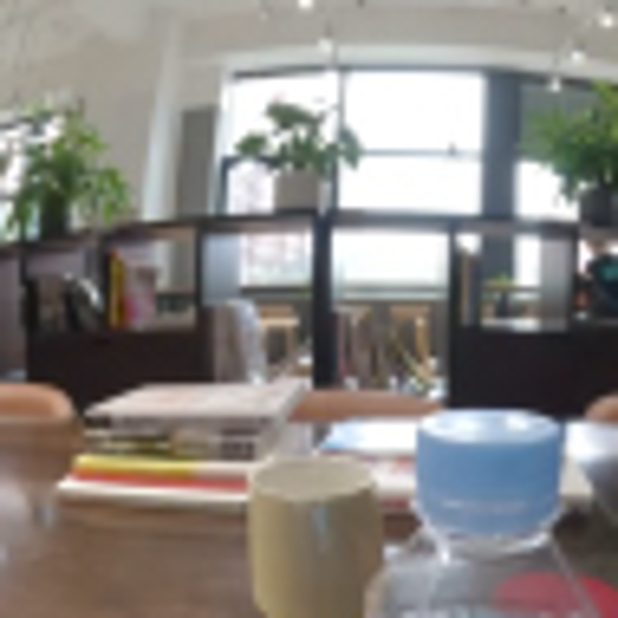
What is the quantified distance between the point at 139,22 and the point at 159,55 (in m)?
0.532

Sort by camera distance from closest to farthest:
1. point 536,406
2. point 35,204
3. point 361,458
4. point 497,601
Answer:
point 497,601 → point 361,458 → point 536,406 → point 35,204

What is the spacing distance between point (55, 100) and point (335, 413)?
671.3 centimetres

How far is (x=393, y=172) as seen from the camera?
20.356 ft

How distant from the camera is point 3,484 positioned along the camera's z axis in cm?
59.8

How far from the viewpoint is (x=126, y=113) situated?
5892 mm

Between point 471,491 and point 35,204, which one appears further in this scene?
point 35,204

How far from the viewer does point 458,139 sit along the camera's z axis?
6.062 meters

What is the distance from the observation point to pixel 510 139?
234.13 inches

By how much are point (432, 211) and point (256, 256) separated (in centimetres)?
471.9

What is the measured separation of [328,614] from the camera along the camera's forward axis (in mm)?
301

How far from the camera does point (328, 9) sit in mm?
5733

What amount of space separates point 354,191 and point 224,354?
15.615 ft

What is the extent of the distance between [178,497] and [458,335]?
1201 mm

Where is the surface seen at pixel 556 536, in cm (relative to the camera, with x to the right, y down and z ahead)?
(19.8, 18.7, 40.8)

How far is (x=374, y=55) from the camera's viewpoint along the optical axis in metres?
5.995

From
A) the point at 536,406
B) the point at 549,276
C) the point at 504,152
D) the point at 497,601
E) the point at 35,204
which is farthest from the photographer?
the point at 504,152

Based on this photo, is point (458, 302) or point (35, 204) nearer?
point (458, 302)

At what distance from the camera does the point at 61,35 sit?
5.704m

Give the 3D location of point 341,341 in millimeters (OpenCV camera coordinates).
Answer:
(98, 97, 1737)

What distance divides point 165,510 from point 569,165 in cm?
172.5

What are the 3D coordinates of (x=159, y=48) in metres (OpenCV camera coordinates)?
(-1.885, -2.969, 5.842)
